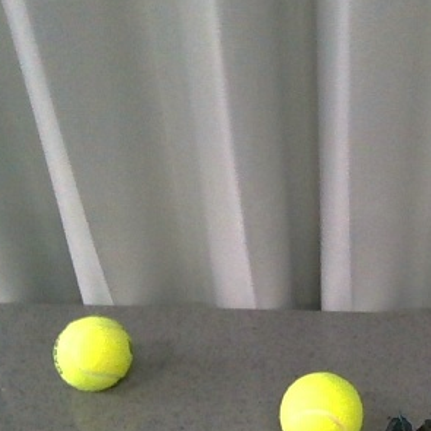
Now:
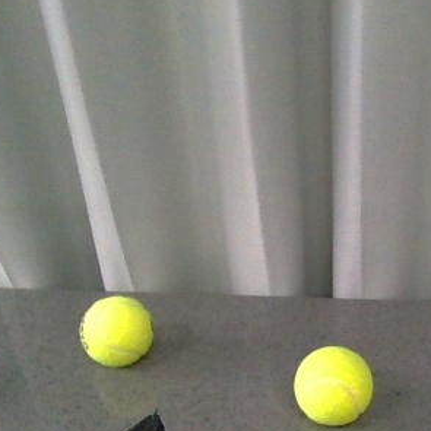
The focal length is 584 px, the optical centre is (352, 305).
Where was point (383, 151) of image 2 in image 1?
[372, 159]
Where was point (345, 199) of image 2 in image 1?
[333, 209]
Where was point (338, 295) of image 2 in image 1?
[326, 308]
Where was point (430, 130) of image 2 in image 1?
[421, 137]
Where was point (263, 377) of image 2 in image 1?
[248, 400]
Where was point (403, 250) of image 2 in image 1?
[394, 260]
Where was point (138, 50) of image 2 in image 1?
[110, 53]
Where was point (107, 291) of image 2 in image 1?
[85, 304]
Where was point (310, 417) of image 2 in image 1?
out of view
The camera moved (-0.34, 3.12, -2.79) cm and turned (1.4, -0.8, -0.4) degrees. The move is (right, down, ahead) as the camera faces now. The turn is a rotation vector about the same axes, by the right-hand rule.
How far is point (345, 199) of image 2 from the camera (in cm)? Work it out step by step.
Match in image 1: (333, 209)
Lens distortion: small
Corrected for the turn = (333, 209) rotated by (-1.4, 0.8, 0.4) degrees = (342, 224)
Disparity in y = 224 - 199 = 25 px
Pixels from centre = 224 - 305 = -81 px
Depth = (focal length * move down - pixels from centre * move ahead) / disparity = (584 * 3.12 - (-81) * (-2.79)) / 25 = (1822.08 - 225.99) / 25 = 1596.09 / 25 = 63.8 cm
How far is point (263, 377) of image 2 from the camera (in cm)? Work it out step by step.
Match in image 1: (248, 400)
Lens distortion: small
Corrected for the turn = (248, 400) rotated by (-1.4, 0.8, 0.4) degrees = (255, 414)
Disparity in y = 414 - 377 = 37 px
Pixels from centre = 414 - 305 = 109 px
Depth = (focal length * move down - pixels from centre * move ahead) / disparity = (584 * 3.12 - 109 * (-2.79)) / 37 = (1822.08 - (-304.11)) / 37 = 2126.19 / 37 = 57.5 cm
